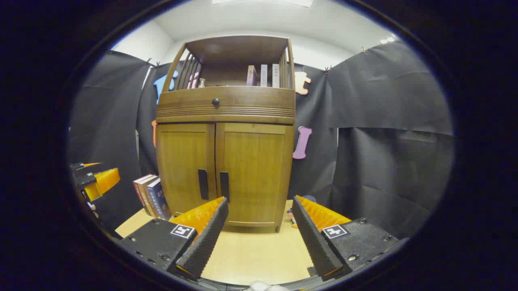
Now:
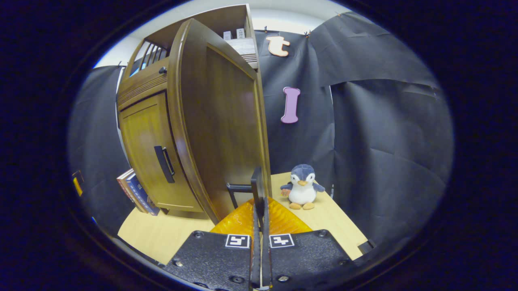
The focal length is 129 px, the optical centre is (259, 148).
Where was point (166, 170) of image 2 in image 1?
[204, 190]
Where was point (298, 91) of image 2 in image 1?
[310, 131]
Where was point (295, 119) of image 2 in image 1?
[303, 155]
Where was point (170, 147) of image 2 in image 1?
[210, 171]
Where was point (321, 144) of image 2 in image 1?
[322, 178]
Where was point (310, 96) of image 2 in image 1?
[319, 136]
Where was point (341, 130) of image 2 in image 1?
[341, 167]
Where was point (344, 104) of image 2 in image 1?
[347, 146]
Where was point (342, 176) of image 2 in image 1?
[335, 207]
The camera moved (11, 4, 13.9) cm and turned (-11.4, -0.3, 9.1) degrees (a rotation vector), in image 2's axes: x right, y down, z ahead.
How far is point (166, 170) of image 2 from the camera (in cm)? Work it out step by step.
In image 1: (204, 190)
Lens distortion: too large to triangulate
Depth ≈ 32.9 cm
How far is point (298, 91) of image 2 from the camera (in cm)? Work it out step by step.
In image 1: (310, 131)
Lens distortion: too large to triangulate
Depth ≈ 86.2 cm
